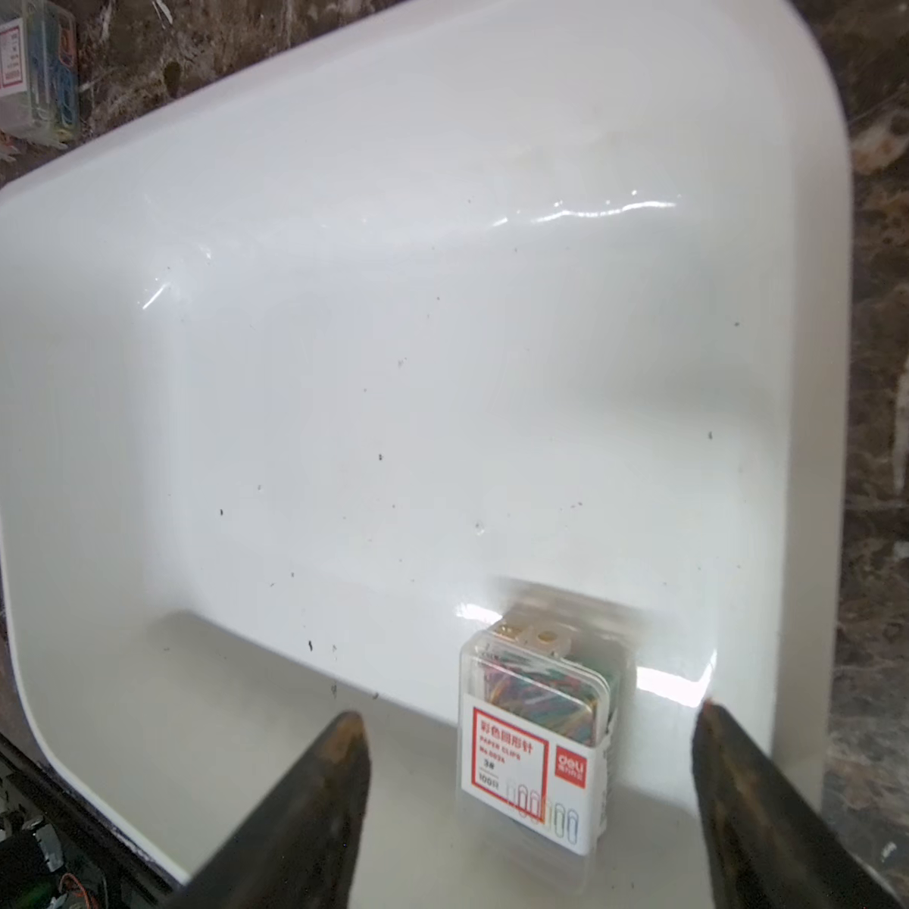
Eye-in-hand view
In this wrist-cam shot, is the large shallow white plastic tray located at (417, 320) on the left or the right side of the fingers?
left

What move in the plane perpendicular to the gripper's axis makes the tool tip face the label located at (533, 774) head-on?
right 0.1cm, down 6.9cm

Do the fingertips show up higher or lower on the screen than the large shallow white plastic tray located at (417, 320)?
lower

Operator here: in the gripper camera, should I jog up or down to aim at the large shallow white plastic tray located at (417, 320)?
up

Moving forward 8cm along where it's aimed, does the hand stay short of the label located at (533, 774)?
no

